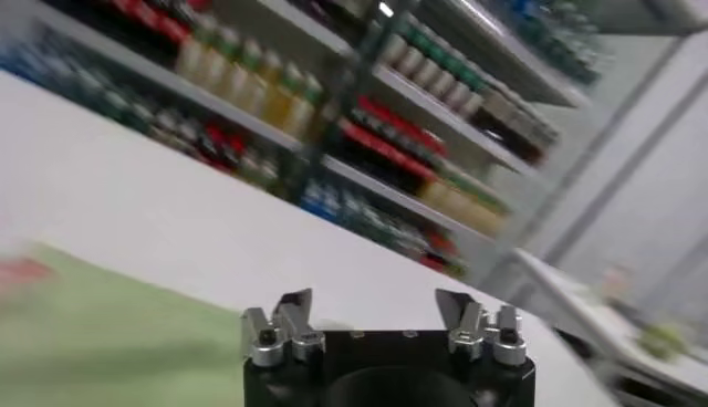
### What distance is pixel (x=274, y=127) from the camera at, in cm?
123.2 centimeters

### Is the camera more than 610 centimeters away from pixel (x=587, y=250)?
No

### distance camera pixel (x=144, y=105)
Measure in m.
1.173 meters

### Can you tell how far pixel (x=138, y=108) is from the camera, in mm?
1130 millimeters

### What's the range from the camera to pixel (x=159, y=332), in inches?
10.6 inches

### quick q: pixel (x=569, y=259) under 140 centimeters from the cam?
No

